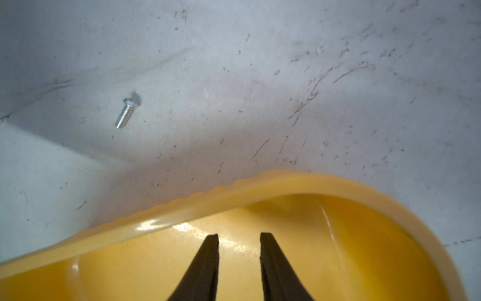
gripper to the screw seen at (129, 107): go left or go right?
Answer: left
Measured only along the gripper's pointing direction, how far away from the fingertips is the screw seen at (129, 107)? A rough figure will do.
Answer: approx. 6 cm
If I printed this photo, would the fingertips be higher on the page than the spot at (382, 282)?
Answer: yes
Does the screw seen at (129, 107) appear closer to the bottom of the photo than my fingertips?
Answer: no
